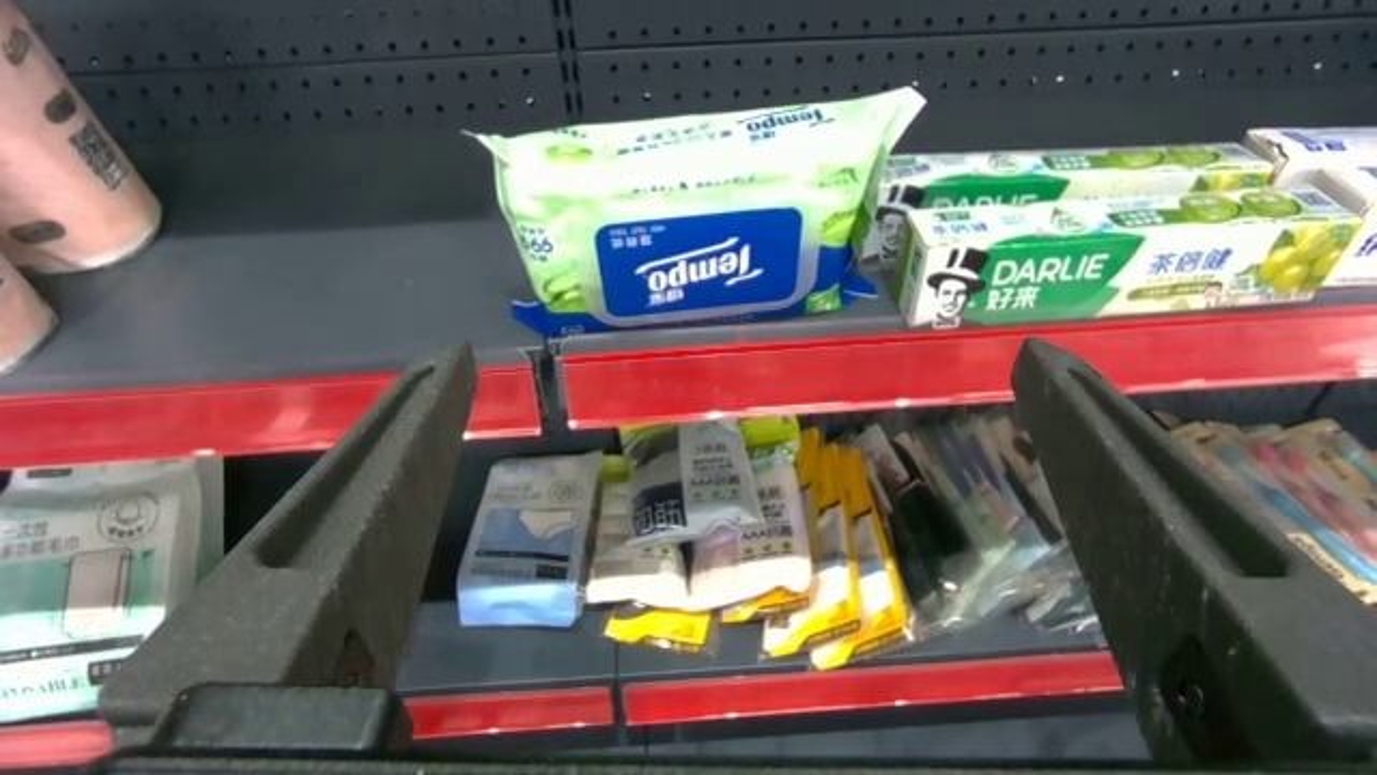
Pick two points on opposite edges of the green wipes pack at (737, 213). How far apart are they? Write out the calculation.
True size ≈ 17.4 cm
Edges: (518, 238), (873, 199)
Size in the image = √((873 - 518)² + (238 - 199)²) = 357 px
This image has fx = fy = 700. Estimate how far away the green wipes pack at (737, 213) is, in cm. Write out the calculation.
Depth = focal length · true size / size in the image = 700 · 17.4 / 357 = 34.1 cm
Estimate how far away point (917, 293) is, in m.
0.374
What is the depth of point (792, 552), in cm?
74.2
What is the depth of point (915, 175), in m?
0.397
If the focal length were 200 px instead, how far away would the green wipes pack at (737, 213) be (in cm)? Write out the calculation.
Depth = focal length · true size / size in the image = 200 · 17.4 / 357 = 9.7 cm
